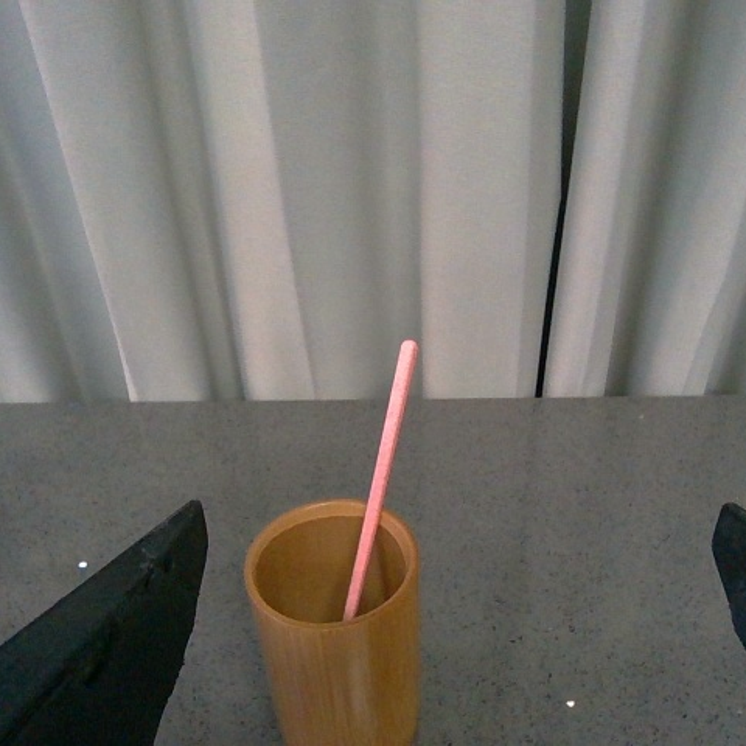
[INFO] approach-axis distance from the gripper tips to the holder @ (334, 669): 9.7 cm
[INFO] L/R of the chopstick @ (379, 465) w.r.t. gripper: left
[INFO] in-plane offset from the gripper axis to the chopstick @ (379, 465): 1.7 cm left and 12.2 cm down
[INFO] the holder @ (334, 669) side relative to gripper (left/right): left
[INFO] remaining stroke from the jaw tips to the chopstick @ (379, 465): 17.1 cm
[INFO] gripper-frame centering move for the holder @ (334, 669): 3.6 cm left and 17.8 cm down
